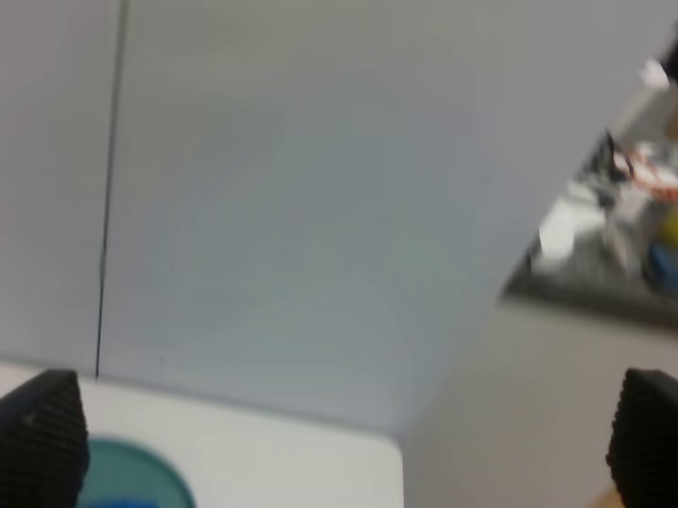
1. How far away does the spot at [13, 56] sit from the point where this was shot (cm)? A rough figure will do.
about 51cm
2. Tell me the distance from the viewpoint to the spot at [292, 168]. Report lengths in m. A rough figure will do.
about 0.55m
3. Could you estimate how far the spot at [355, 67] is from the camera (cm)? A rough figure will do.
about 49cm
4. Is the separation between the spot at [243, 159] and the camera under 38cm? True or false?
false
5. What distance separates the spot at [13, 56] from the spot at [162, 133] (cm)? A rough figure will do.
about 12cm
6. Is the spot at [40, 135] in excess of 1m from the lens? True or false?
false
